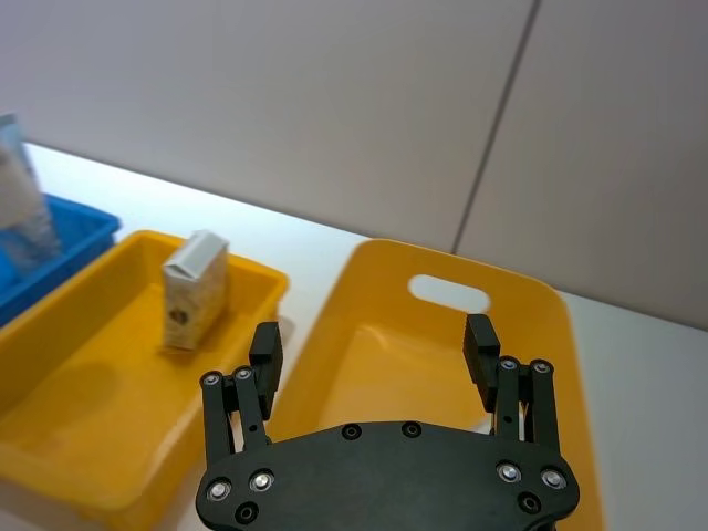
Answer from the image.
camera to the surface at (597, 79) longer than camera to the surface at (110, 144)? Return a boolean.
false

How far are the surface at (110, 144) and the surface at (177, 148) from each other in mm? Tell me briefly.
Close to 120 mm.

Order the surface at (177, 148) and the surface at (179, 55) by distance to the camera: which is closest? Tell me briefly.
I'd say the surface at (179, 55).

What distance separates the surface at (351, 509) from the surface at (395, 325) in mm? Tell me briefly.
Roughly 392 mm.

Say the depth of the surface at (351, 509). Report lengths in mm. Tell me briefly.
The surface at (351, 509) sits about 98 mm away.

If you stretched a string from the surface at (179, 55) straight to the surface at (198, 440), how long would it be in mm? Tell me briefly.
Estimated: 456 mm.

